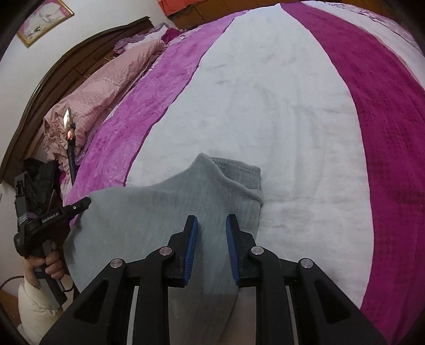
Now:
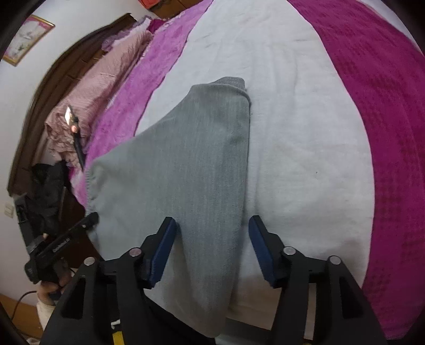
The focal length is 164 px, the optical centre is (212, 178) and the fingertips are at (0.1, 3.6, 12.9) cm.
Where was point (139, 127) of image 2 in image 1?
[132, 170]
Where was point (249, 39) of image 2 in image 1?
[270, 90]
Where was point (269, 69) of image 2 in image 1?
[290, 152]
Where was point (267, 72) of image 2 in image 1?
[288, 157]
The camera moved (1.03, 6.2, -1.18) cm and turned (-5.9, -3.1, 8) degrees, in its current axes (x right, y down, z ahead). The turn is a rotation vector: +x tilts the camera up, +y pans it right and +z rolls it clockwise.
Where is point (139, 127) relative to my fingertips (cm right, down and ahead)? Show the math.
Same point in image 1: (132, 170)
Lens distortion: too large to triangulate
Estimated depth ≈ 23.6 cm
Right of the camera ≈ -11.7 cm
Down from the camera ≈ -8.1 cm
From the fingertips = (right, down, depth) − fingertips = (-11.7, -8.1, 23.6) − (0.1, 3.6, 12.9) = (-11.8, -11.7, 10.7) cm
If I closed now, would that point be between the fingertips? no
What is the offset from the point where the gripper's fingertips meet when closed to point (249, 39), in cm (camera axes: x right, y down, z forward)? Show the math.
Same point in image 1: (270, 90)
Lens distortion: too large to triangulate
Estimated depth ≈ 16.2 cm
Right of the camera ≈ 5.1 cm
Down from the camera ≈ -19.2 cm
From the fingertips = (right, down, depth) − fingertips = (5.1, -19.2, 16.2) − (0.1, 3.6, 12.9) = (5.0, -22.8, 3.3) cm
If I closed now, would that point be between the fingertips? no
